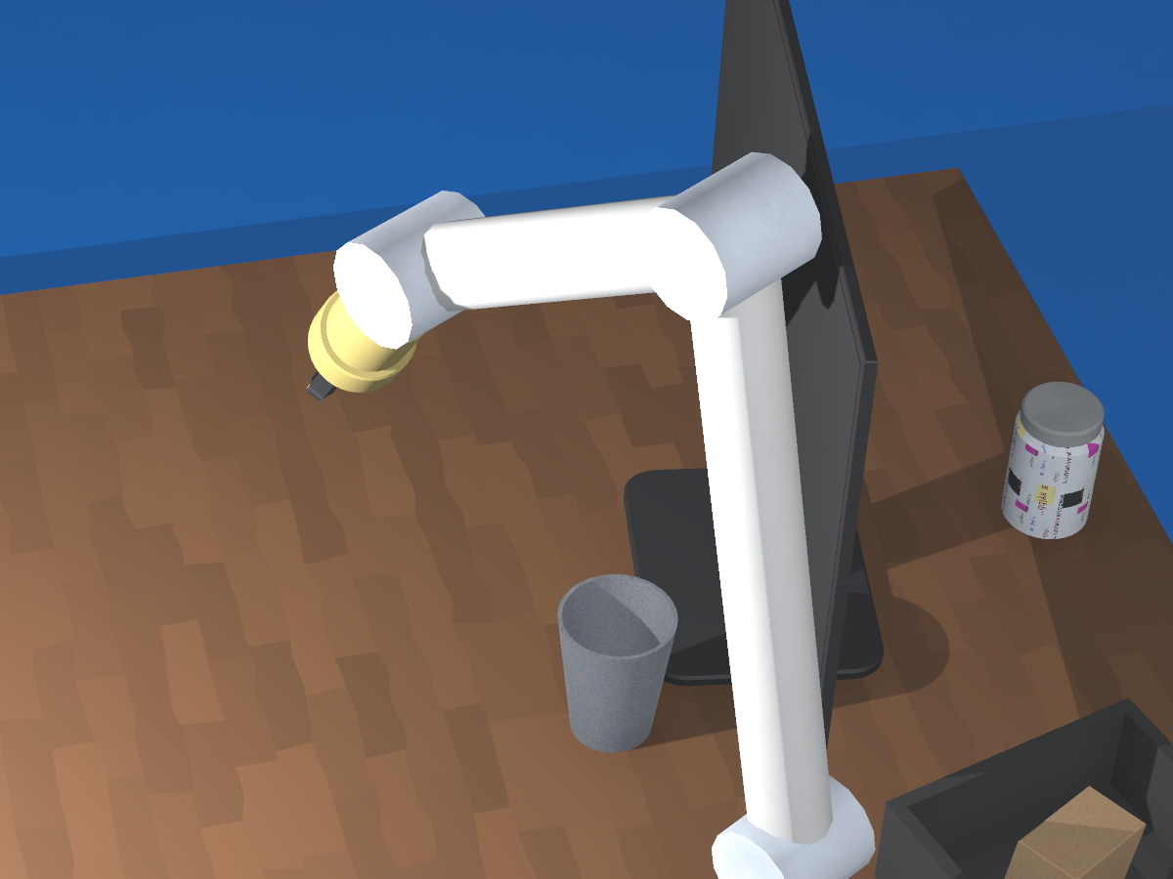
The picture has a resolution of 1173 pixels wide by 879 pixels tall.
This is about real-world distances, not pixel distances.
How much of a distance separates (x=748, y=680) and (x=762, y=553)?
0.312 ft

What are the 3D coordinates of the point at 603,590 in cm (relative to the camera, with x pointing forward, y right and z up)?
(224.3, 1.2, -10.4)

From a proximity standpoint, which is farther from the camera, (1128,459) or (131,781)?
(1128,459)

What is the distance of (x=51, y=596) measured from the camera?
2351mm

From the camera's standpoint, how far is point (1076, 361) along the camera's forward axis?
3.957m

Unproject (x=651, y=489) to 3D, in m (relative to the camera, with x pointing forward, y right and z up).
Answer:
(2.446, 0.049, -0.038)

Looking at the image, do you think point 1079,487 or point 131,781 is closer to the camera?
point 131,781

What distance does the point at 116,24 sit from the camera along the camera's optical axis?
4400 millimetres

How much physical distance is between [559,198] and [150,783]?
2026mm

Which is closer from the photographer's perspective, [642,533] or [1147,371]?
[642,533]

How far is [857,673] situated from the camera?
2316 mm

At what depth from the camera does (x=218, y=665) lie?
230.6 cm

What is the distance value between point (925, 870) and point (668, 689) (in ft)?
0.888

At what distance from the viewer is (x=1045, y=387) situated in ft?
7.873

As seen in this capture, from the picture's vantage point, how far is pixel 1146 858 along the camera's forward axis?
220.4 cm

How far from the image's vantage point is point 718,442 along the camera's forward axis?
1815 mm

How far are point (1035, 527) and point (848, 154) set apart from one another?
187.7 cm

